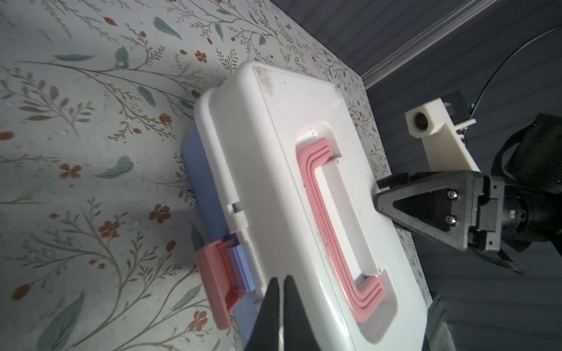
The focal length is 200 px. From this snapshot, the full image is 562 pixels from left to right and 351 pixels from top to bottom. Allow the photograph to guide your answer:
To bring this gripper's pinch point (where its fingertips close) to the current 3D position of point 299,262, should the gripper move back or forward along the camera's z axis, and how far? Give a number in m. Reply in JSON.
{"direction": "forward", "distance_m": 0.023}

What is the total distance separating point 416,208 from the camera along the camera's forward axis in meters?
0.201

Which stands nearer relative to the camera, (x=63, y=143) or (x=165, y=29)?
(x=63, y=143)

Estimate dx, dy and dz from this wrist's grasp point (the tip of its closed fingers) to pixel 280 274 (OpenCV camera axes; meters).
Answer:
(0.000, 0.008, 0.031)

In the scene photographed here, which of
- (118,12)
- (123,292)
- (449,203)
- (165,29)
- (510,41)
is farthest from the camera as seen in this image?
(510,41)

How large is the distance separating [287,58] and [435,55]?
0.548 metres

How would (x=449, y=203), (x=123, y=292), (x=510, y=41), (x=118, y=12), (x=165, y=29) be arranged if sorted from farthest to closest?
(x=510, y=41), (x=165, y=29), (x=118, y=12), (x=449, y=203), (x=123, y=292)

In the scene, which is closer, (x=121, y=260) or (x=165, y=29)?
(x=121, y=260)

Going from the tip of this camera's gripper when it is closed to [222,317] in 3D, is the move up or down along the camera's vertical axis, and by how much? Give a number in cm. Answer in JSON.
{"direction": "down", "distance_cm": 3.1}

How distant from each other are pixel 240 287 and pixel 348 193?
0.349 feet

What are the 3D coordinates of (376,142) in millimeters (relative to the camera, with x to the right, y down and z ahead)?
(310, -102, 640)

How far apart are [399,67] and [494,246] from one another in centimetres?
72.4

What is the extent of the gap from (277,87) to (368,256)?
0.471ft

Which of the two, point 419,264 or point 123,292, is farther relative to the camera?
point 419,264

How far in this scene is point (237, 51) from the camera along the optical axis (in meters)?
0.319

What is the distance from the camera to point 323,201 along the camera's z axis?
144 millimetres

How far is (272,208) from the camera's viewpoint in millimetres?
122

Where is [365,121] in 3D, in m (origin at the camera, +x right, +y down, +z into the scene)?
(0.265, -0.161, 0.624)

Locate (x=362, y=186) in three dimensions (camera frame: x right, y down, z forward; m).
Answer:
(0.076, 0.010, 0.184)

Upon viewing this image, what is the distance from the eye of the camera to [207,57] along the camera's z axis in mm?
272

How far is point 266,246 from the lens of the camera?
12.8cm

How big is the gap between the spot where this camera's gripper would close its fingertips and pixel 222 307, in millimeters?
52

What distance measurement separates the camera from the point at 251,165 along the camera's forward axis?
128 millimetres

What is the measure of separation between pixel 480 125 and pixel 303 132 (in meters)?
0.676

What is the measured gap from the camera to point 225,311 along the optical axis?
4.81 inches

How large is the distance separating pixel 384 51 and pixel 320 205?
2.524 ft

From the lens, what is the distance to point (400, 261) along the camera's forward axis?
19.1 centimetres
